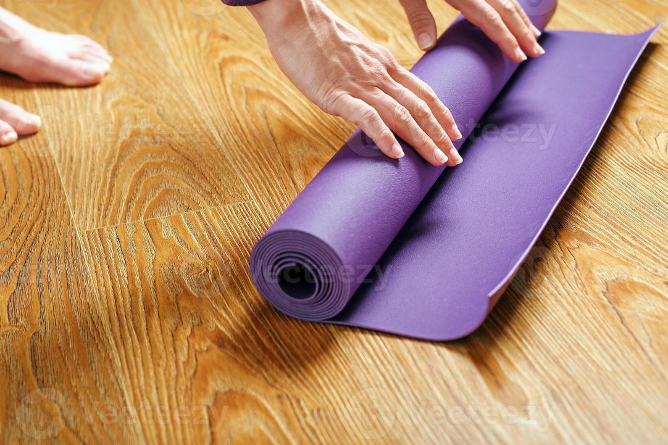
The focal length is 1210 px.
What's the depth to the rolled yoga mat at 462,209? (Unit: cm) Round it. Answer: 145 cm
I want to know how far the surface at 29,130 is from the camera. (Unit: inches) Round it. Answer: 69 in
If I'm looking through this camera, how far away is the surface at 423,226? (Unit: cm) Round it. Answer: 143 cm
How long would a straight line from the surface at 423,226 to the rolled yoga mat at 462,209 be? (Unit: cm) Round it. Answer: 5 cm
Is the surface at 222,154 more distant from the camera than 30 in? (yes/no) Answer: Yes
